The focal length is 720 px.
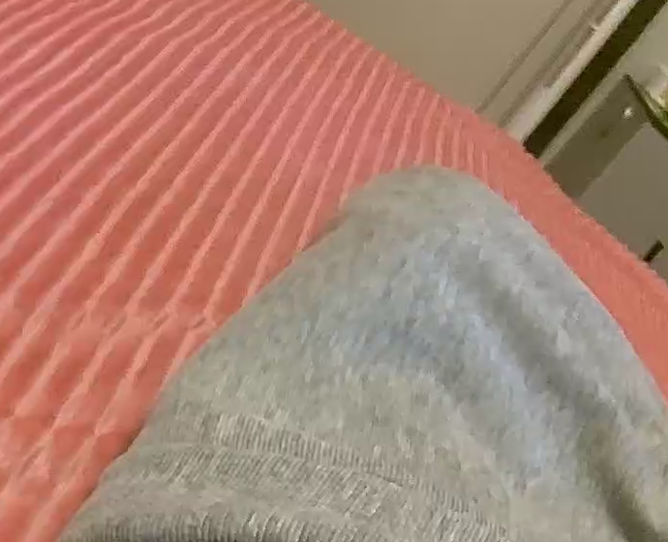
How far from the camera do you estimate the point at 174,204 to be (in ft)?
1.015

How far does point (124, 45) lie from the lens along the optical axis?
40.1 centimetres

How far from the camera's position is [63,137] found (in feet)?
0.997

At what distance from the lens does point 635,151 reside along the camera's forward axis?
4.569 ft

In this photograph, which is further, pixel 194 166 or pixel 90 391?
pixel 194 166

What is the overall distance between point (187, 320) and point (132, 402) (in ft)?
0.154

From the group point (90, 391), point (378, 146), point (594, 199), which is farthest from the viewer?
point (594, 199)

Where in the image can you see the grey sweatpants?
[450, 386]

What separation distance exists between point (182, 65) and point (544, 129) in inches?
52.33

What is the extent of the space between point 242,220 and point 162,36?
181 millimetres

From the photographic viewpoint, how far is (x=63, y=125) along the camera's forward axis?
1.018ft

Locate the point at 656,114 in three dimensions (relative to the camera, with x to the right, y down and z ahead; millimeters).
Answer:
(683, -349, 1406)

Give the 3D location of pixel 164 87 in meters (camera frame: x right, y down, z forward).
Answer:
(-0.091, -0.104, 0.389)

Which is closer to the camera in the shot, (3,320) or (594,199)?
(3,320)

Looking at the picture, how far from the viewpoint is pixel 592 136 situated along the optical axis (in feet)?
5.131

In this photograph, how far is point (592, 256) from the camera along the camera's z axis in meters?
0.587

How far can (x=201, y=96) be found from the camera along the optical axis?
40.4cm
